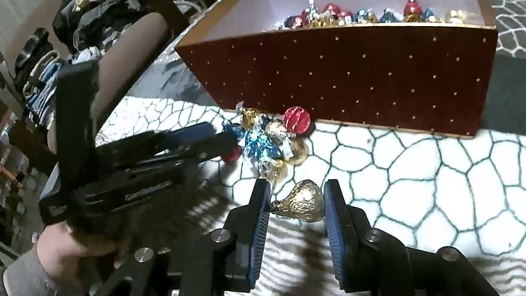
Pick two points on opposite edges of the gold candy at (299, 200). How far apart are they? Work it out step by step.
Actual size ≈ 2.0 cm
Edges: (295, 218), (305, 179)
Apparent size = √((305 - 295)² + (218 - 179)²) = 40 px
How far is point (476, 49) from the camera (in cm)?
10.1
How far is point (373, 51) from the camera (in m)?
0.13
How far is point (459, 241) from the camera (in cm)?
12.0
